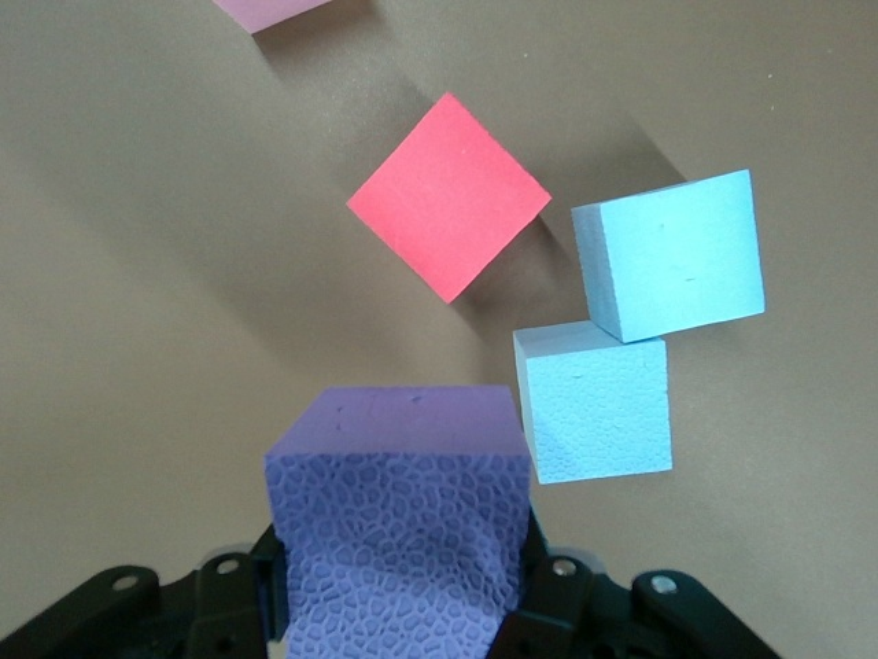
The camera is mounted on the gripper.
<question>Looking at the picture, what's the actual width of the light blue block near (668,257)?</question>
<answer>0.075 m</answer>
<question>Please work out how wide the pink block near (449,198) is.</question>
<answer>0.060 m</answer>
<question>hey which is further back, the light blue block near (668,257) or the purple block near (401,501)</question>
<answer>the light blue block</answer>
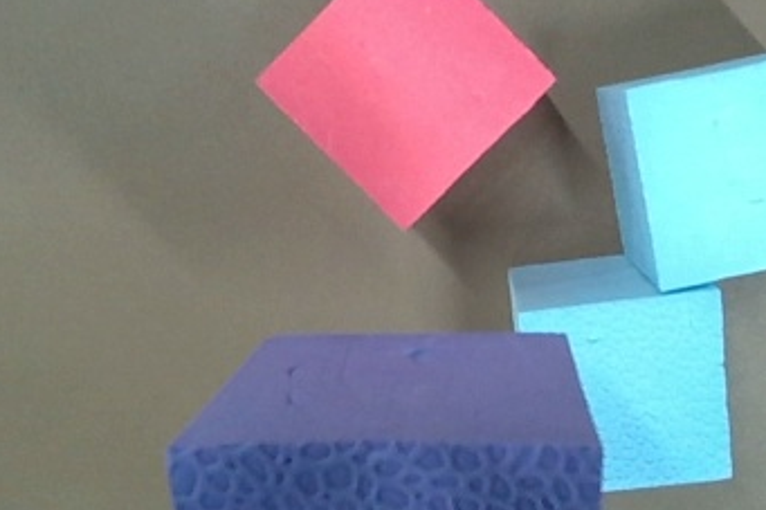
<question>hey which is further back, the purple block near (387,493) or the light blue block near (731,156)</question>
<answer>the light blue block</answer>
